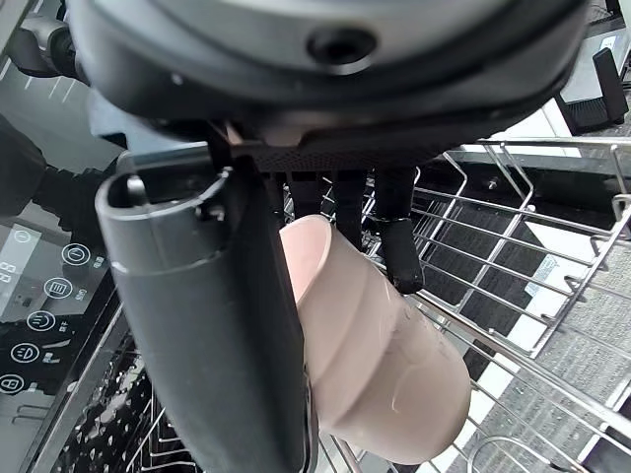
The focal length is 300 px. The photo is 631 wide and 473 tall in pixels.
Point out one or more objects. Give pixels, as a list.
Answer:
- cup (381, 354)

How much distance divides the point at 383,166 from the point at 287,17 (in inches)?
2.03

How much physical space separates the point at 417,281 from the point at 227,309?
10.3 centimetres

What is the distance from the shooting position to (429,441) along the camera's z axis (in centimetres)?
12.7

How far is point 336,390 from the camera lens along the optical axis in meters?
0.103

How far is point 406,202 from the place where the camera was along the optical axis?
0.143 metres

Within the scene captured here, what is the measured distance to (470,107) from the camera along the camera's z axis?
1.96 inches

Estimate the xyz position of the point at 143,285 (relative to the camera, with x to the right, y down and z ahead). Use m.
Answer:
(-0.031, 0.007, 0.054)

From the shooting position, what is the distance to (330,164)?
0.263 ft

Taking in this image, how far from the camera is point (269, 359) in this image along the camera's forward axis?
0.066 metres

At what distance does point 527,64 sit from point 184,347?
0.077 metres

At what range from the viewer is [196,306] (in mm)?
55

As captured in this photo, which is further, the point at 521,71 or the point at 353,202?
the point at 353,202

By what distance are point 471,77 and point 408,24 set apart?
1.3 cm

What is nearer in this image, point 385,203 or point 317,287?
point 317,287

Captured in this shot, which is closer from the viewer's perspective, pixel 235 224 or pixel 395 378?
pixel 235 224

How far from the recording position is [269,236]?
0.067m

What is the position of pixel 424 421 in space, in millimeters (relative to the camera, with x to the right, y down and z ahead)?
(46, 72, 123)
